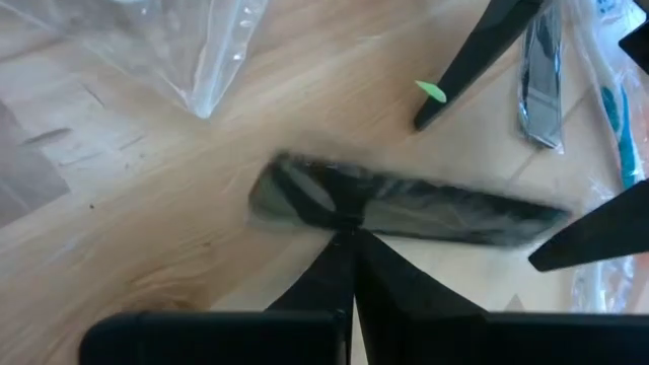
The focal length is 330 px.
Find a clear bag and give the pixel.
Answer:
(203, 51)

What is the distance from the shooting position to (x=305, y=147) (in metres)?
0.11

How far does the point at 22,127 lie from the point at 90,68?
2.1 centimetres

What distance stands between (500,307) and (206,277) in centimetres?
12.9

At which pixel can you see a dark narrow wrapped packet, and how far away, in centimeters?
(407, 207), 12.5 centimeters

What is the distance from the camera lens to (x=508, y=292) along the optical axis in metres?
0.15

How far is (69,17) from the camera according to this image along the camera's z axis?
0.08 meters

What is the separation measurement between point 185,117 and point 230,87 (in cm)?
1.7

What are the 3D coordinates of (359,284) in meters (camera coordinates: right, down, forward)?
(0.009, 0.026, 0.088)

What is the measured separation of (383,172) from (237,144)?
0.179 feet

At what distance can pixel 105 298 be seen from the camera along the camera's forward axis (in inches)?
3.14

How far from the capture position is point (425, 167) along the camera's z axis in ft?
0.44

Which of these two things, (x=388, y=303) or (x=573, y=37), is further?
(x=573, y=37)

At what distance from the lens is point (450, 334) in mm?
42

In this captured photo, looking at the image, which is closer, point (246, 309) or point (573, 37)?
point (246, 309)

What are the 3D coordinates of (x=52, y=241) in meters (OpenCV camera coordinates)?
(-0.064, 0.013, 0.076)

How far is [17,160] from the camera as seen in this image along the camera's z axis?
7.4 centimetres

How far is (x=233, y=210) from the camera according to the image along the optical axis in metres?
0.10

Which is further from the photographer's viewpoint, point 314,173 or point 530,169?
point 530,169
